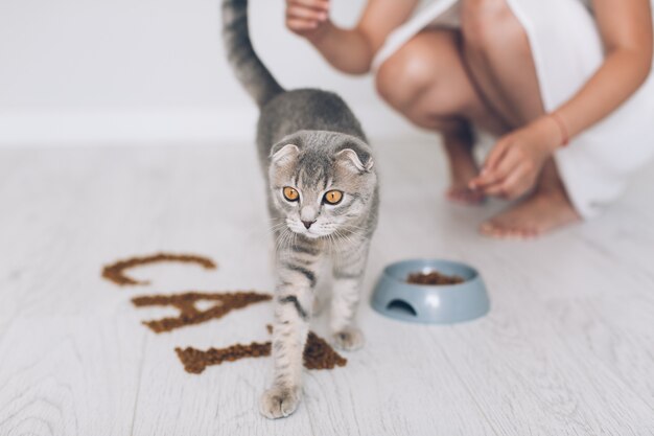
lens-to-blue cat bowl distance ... 1.6 m
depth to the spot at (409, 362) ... 1.5 m
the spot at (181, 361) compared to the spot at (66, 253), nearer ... The spot at (181, 361)
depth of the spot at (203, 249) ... 1.9 m
